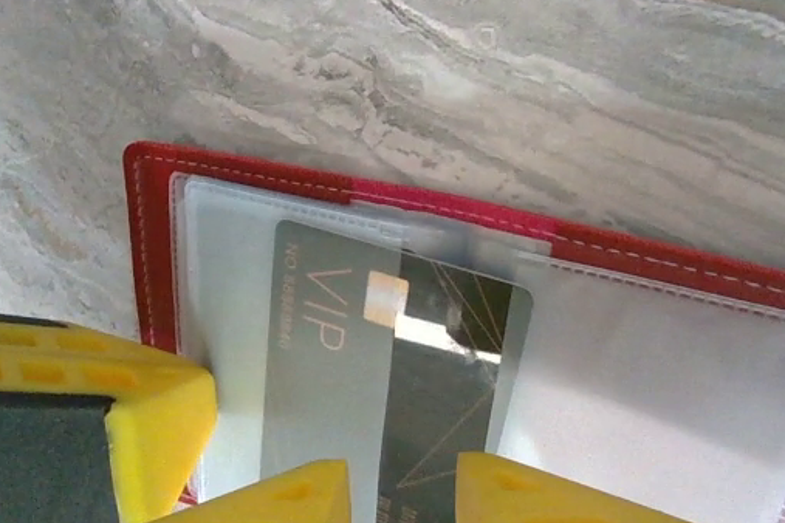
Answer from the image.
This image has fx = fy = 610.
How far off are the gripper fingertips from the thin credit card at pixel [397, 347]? Roughly 35 millimeters.
